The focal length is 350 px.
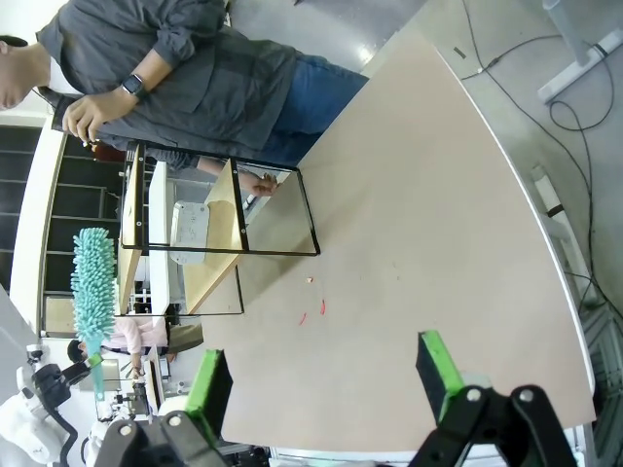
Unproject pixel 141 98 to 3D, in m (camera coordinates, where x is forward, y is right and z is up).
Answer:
(0.647, -0.368, 0.306)

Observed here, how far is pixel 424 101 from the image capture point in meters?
0.47

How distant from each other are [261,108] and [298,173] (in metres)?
0.20

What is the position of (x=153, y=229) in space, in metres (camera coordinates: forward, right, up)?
(2.158, -1.056, 0.077)

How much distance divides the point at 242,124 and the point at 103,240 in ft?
1.46

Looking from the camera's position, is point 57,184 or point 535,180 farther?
point 57,184

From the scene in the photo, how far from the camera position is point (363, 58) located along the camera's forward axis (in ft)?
5.98

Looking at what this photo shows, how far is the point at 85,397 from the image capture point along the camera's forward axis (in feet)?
14.44

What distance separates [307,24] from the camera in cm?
234.1

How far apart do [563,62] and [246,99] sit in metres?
1.14

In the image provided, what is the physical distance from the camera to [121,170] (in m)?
6.19

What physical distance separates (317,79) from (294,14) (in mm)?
2303

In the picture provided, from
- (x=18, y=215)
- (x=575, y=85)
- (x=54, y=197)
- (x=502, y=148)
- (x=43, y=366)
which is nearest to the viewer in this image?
(x=502, y=148)

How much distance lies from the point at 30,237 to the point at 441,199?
21.549 ft

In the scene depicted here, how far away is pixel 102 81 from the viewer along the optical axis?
24.65 inches

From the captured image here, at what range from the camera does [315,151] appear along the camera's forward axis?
0.69m

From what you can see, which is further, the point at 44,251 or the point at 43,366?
the point at 44,251

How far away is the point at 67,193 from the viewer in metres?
5.36

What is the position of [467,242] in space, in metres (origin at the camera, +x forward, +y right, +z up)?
(0.410, 0.196, -0.003)

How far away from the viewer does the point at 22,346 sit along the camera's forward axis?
347.6cm

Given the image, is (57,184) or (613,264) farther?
(57,184)

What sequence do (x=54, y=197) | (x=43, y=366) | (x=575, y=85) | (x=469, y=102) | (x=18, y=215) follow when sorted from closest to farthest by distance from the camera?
(x=469, y=102)
(x=43, y=366)
(x=575, y=85)
(x=18, y=215)
(x=54, y=197)

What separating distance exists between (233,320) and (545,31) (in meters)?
1.55
